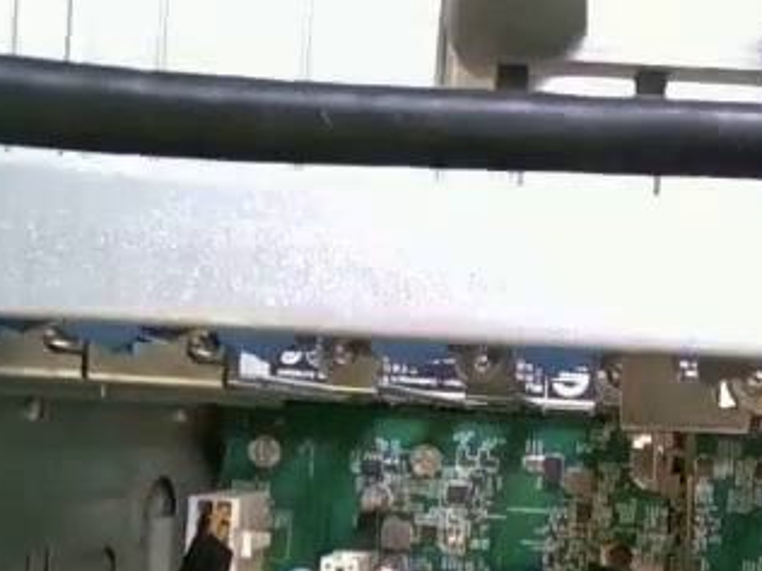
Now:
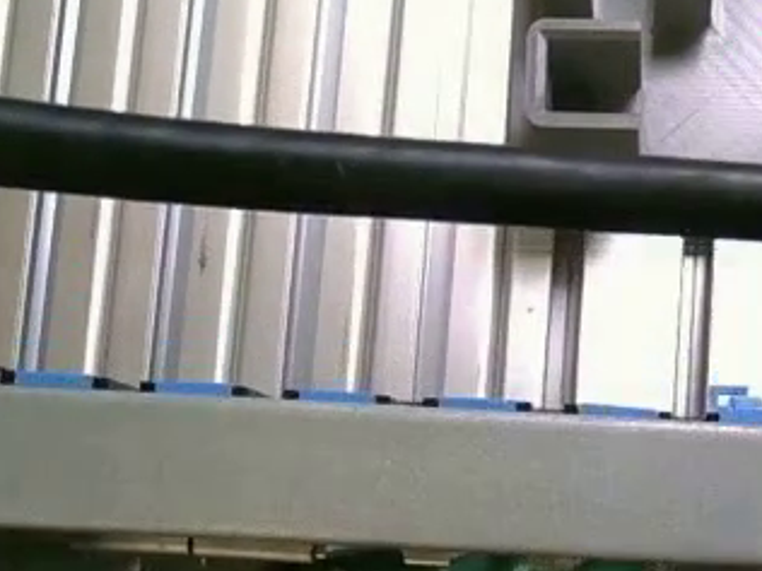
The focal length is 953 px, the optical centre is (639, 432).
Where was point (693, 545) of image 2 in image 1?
[644, 333]
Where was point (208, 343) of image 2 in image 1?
hidden
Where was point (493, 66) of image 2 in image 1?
out of view
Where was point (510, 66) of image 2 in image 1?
out of view
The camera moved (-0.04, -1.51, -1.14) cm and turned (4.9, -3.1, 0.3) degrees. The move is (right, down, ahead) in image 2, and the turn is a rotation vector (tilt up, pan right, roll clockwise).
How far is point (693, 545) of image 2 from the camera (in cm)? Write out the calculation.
Match in image 1: (644, 333)
Lens distortion: small
Without the rotation = (644, 333) rotated by (-4.9, 3.1, -0.3) degrees = (695, 415)
Disparity in y = 415 - 545 = -130 px
Pixels from centre = 415 - 432 = -17 px
Depth = (focal length * move down - pixels from centre * move ahead) / disparity = (953 * (-1.51) - (-17) * (-1.14)) / (-130) = (-1439.03 - 19.38) / (-130) = -1458.41 / (-130) = 11.2 cm
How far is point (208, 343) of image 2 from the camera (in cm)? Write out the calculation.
Match in image 1: hidden, so can't triangulate
Depth by eye ≈ 28.3 cm
